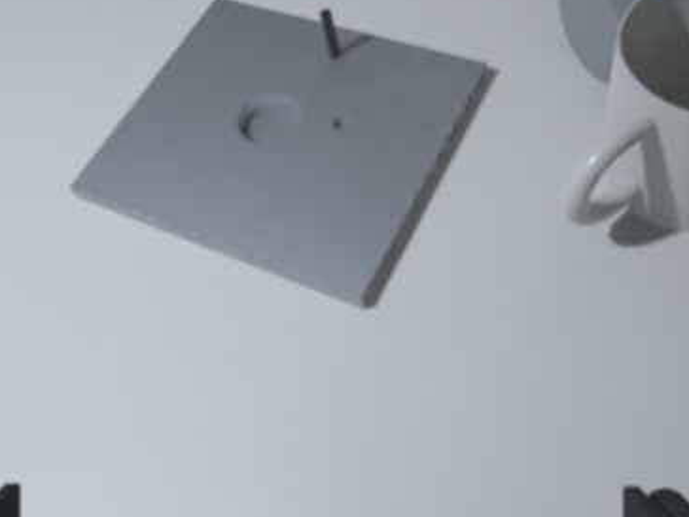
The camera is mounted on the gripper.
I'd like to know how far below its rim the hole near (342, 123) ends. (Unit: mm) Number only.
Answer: 4
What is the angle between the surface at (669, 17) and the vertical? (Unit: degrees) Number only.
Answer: 0
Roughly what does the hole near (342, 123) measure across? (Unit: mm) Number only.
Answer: 9
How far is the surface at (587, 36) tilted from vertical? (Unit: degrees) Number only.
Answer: 0
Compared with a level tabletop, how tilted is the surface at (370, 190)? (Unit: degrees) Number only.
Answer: 0
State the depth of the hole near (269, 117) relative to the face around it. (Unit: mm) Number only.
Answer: 8
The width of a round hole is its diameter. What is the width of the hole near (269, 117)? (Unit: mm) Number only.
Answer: 33
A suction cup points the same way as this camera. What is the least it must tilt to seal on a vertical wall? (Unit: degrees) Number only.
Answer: 58
